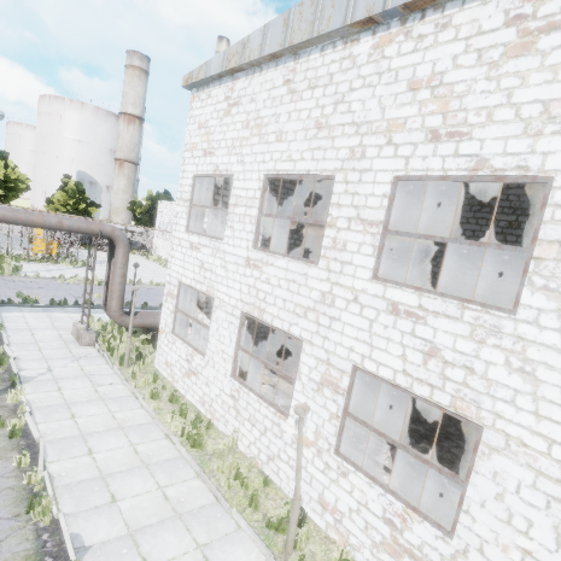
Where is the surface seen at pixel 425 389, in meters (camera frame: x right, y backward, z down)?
(2.65, -6.77, 1.99)

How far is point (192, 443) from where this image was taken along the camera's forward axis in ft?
35.4

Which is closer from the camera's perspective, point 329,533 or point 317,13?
point 329,533

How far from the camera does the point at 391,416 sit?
14.2m

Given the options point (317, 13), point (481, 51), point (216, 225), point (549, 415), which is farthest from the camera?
point (216, 225)

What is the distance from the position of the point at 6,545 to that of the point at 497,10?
41.0 ft

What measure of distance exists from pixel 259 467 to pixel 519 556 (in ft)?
21.6

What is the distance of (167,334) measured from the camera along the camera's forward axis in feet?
51.1

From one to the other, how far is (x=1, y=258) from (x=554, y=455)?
36176 millimetres

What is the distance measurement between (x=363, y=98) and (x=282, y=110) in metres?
2.87

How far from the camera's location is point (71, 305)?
23059mm

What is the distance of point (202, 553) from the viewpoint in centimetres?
737

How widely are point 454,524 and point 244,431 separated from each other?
20.7 feet

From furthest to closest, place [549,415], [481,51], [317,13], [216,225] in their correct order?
1. [216,225]
2. [317,13]
3. [481,51]
4. [549,415]

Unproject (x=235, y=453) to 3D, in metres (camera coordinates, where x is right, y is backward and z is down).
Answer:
(-1.26, -10.95, 4.99)

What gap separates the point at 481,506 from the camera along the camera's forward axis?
5.82 metres

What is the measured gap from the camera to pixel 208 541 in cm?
768

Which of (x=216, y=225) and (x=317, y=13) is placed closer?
(x=317, y=13)

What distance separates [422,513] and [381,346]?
310cm

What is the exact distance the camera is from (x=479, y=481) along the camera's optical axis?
19.3 ft

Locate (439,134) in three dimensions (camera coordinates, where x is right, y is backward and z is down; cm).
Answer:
(291, -698, -263)

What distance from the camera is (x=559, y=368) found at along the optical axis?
5.19m

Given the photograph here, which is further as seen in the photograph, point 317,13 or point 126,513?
point 317,13
